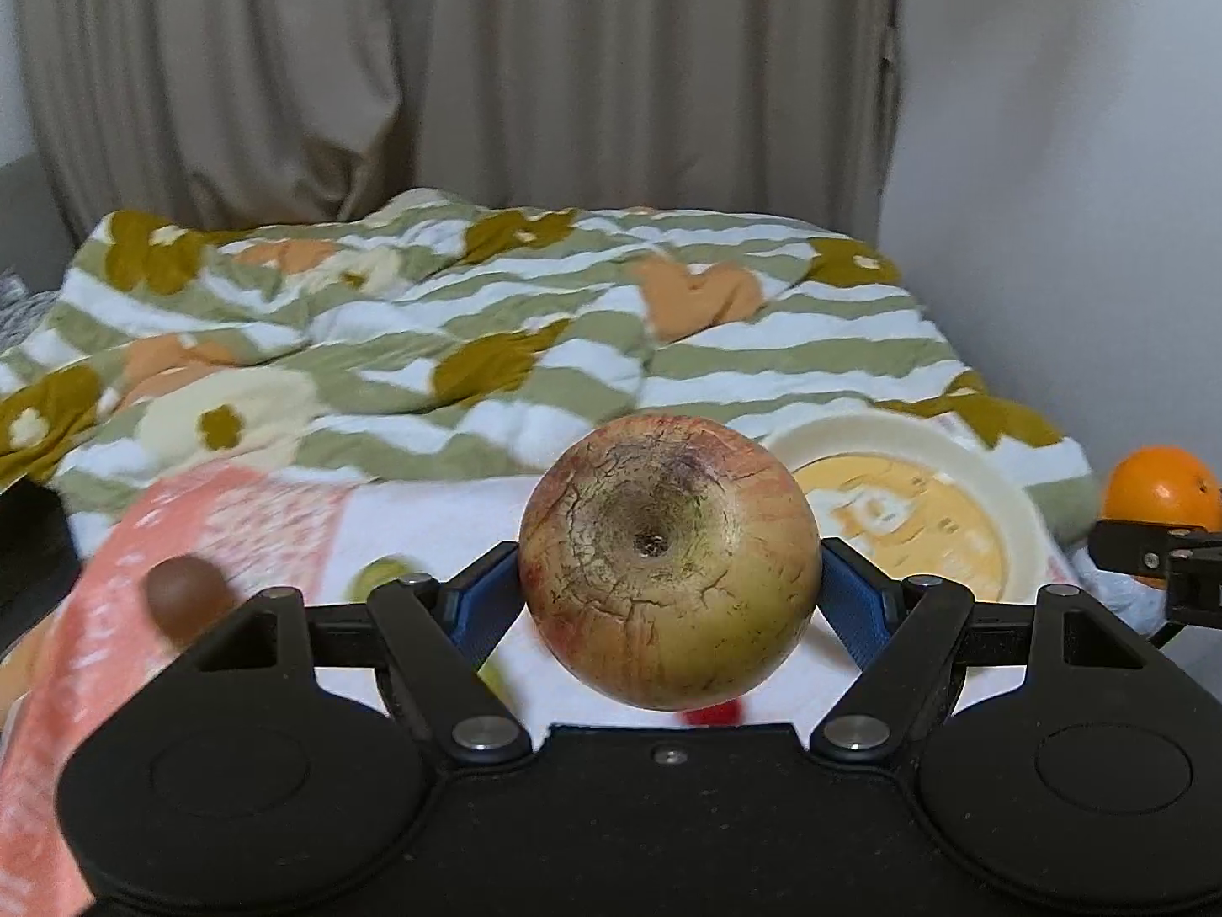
The yellow-red apple seen at (x=670, y=564) — how wide is it in reality?
Answer: Approx. 65 millimetres.
What is the distance between the camera and the yellow-red apple seen at (x=670, y=564)?
Answer: Approx. 120 millimetres.
Which has the larger depth value, the brown round fruit seen at (x=182, y=594) or the bowl seen at (x=1001, y=471)?
Answer: The bowl.
